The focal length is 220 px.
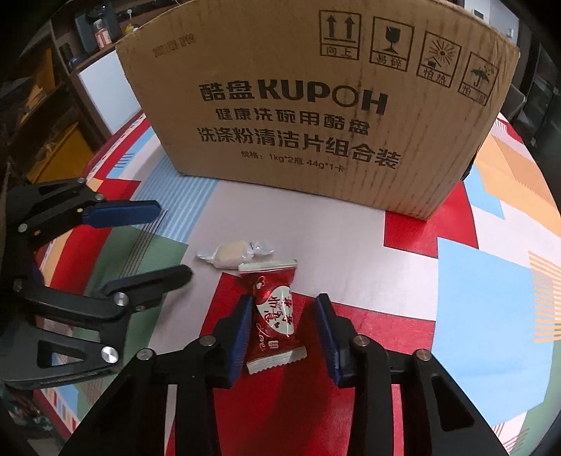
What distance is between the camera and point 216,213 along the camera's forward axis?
6.71 inches

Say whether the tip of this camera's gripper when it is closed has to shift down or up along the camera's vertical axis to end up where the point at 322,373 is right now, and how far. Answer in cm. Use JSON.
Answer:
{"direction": "down", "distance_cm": 4.1}

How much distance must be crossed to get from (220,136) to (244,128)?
0.074 ft

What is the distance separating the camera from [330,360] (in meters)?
0.08

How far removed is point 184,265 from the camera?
4.46 inches

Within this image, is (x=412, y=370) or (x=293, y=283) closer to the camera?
(x=412, y=370)

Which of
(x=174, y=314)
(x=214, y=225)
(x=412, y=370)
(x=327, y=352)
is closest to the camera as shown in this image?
(x=412, y=370)

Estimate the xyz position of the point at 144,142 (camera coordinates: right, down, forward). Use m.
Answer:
(-0.206, -0.147, 0.248)

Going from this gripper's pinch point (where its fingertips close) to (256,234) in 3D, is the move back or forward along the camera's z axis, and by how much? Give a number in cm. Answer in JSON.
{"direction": "forward", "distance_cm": 2.8}

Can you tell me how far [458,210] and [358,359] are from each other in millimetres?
173

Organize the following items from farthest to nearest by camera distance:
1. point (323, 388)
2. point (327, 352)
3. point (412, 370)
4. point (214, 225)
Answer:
1. point (214, 225)
2. point (323, 388)
3. point (327, 352)
4. point (412, 370)

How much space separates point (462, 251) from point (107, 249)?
33.0 centimetres

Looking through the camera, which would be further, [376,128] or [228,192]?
[228,192]

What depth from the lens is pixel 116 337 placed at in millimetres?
66

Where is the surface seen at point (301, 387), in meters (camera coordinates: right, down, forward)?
(0.011, 0.086, 0.107)

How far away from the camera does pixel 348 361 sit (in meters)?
0.07

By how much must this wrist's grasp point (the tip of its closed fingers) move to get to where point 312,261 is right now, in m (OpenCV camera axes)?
(0.018, -0.023, 0.015)

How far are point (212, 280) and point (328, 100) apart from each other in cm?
13.2

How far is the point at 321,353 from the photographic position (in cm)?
11.6

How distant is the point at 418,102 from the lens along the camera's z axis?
7.1cm

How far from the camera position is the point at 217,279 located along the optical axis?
0.14 m

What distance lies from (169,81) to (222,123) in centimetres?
4.8

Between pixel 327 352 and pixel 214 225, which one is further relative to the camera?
pixel 214 225

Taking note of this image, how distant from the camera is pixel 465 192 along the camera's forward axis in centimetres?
16.0

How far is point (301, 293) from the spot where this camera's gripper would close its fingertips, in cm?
1.2

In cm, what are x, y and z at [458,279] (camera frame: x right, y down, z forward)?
(13.4, 2.9, 12.4)

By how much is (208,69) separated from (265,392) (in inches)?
7.40
